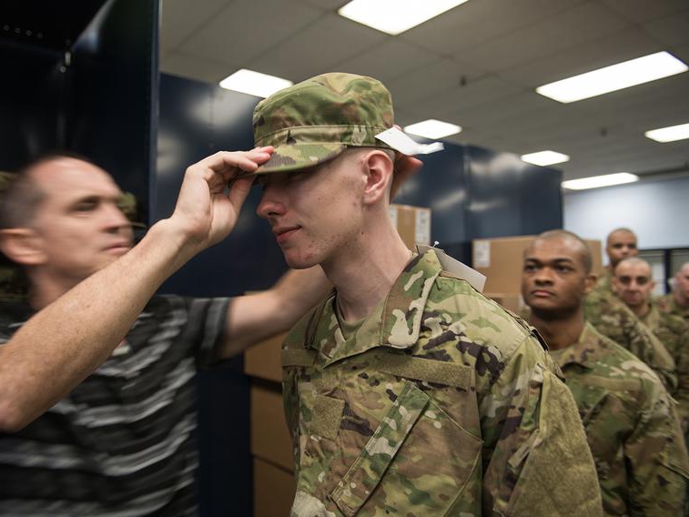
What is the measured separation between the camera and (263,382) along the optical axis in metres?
2.34

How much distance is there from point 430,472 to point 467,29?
14.6 feet

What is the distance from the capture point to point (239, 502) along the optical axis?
7.80ft

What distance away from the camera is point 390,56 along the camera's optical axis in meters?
5.05

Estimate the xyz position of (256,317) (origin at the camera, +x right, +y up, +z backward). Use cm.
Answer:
(-24, -16, -133)

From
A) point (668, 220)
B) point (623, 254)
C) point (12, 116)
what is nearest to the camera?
point (12, 116)

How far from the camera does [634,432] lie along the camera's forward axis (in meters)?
1.74

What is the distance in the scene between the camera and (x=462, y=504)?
92 centimetres

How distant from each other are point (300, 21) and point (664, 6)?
3031 millimetres

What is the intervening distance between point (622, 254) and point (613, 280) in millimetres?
630

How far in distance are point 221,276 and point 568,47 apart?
4.35 metres

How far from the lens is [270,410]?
229cm

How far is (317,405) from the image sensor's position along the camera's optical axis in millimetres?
1085

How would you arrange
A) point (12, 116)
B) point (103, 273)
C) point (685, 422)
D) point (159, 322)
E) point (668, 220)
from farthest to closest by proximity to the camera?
point (668, 220) → point (685, 422) → point (12, 116) → point (159, 322) → point (103, 273)

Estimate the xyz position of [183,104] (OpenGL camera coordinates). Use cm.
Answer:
(-76, 73, -229)

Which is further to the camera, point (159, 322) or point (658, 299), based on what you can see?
point (658, 299)

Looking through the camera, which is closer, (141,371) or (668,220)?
(141,371)

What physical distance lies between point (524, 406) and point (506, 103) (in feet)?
20.8

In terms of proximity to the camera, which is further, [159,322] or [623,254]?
[623,254]

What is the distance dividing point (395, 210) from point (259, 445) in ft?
4.53

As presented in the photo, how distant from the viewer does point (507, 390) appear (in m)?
0.93

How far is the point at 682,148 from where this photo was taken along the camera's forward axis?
9.03 m

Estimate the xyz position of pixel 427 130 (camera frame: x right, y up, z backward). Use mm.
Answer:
(1283, 1996, -7758)
